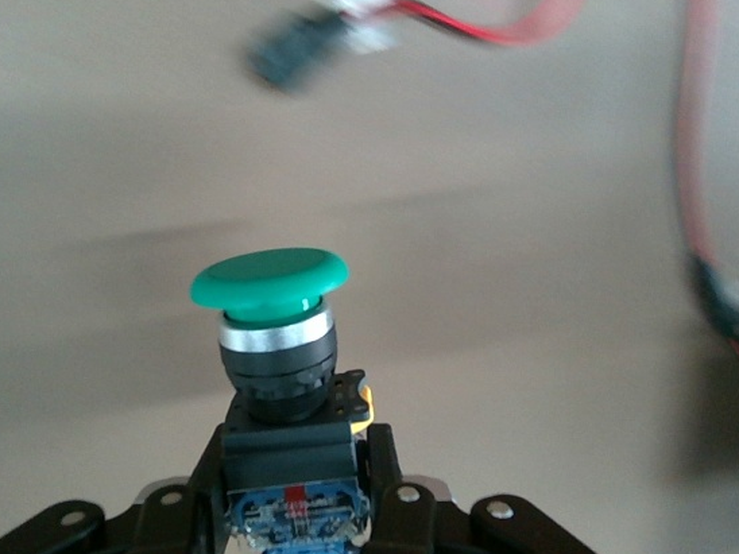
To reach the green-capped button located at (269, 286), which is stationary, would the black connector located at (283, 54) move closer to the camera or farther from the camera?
closer
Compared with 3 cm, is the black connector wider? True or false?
false
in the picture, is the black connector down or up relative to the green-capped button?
up
